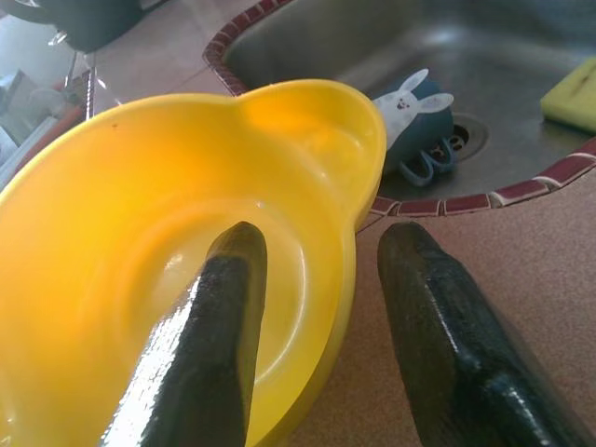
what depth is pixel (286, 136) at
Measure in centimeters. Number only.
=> 13.3
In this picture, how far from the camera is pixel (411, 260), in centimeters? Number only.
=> 8.0
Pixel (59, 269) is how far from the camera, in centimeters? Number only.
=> 13.6
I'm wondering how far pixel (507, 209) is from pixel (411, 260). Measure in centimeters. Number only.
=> 8.9
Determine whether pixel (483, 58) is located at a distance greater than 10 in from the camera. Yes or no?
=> yes
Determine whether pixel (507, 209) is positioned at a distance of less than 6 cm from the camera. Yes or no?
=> no
